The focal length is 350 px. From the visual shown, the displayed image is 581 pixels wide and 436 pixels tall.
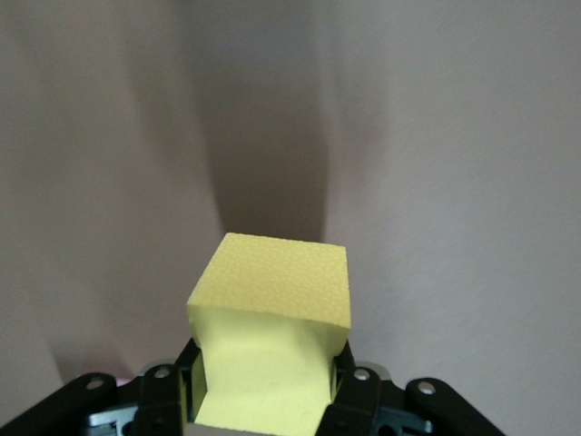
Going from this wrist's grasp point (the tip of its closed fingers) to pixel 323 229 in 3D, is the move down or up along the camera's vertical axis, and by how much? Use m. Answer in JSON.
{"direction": "up", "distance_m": 0.058}

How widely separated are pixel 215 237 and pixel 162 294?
67 mm

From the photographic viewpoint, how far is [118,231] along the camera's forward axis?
25.0 cm

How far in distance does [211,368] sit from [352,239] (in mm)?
121

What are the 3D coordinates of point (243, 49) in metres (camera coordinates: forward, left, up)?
(0.195, 0.028, 0.096)

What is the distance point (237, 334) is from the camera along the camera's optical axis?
124 millimetres

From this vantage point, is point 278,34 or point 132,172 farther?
point 132,172

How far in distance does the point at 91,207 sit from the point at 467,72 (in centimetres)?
25.2

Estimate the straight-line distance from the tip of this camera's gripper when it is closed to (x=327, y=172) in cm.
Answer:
10.7

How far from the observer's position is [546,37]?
0.169m

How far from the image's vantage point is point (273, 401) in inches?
5.33

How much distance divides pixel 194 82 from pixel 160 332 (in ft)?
0.620

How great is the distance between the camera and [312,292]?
133 mm

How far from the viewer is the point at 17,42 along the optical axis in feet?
0.710

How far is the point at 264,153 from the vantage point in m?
0.213

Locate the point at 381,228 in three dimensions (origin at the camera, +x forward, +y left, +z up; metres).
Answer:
(0.216, -0.054, -0.004)

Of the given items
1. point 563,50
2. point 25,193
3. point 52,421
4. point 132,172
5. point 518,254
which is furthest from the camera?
point 25,193

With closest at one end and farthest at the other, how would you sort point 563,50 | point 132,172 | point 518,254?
point 563,50 → point 518,254 → point 132,172

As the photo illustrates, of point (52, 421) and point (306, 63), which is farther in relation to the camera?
point (306, 63)

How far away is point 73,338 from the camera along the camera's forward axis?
29.4 cm

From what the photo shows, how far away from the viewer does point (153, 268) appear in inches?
10.08

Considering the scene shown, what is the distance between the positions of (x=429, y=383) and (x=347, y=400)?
0.027 meters

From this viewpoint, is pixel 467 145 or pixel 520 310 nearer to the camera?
pixel 467 145

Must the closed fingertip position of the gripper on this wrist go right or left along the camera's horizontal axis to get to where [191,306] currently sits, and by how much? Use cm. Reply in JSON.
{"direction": "left", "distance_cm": 2.5}

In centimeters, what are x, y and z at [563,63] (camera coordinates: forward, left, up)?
(17.1, -13.2, 7.8)

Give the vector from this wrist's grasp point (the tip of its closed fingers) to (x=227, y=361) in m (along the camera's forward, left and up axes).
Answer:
(-0.035, 0.014, 0.011)

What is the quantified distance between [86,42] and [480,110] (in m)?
0.229
